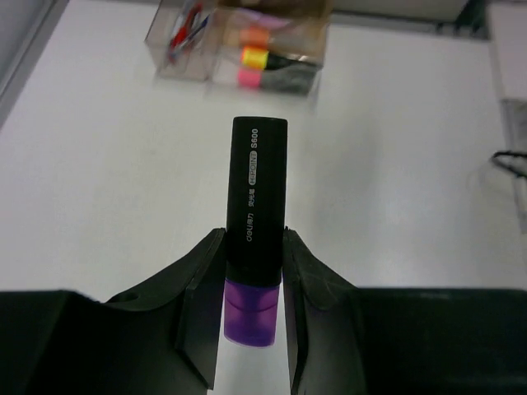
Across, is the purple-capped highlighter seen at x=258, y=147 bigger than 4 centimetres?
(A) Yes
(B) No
(B)

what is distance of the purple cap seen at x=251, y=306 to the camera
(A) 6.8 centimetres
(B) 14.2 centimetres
(B)

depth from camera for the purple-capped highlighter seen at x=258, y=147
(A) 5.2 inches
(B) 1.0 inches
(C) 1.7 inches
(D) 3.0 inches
(A)

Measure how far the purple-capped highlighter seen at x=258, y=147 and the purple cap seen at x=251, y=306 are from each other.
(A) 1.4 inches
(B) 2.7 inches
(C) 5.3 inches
(B)

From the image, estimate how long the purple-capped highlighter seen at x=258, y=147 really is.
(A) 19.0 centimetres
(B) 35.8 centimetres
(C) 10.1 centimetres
(C)

